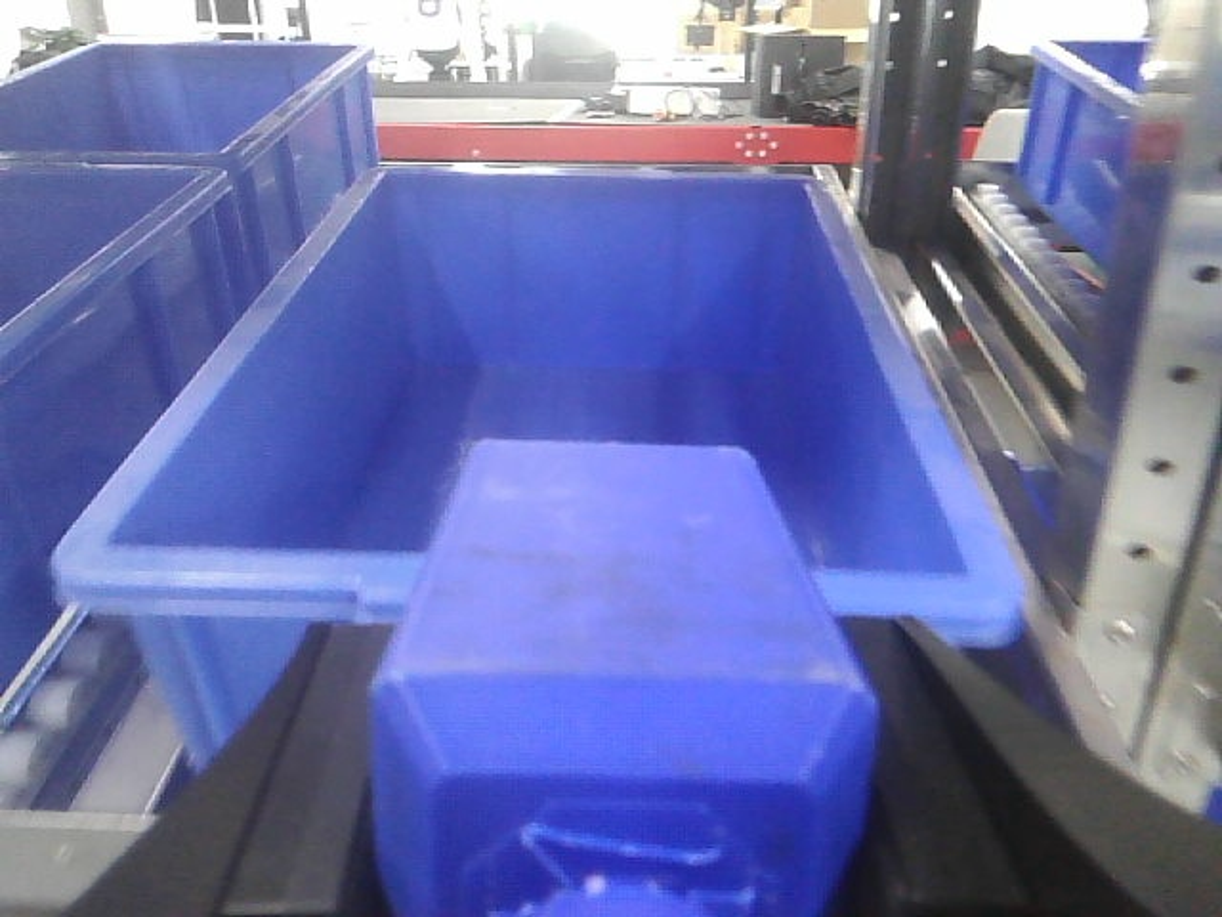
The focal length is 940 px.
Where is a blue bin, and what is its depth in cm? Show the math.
Pixel: (625, 707)
Endpoints: (375, 679), (862, 679)
Apparent size = 862 - 375 = 487 px
Actual size: about 3.8 cm
Depth = focal length * actual size / apparent size = 940 * 3.8 / 487 = 7.3 cm
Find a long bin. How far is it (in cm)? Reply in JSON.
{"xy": [461, 306], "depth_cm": 78.6}
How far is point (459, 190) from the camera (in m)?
0.741
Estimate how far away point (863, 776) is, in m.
0.076
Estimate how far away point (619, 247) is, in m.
0.760
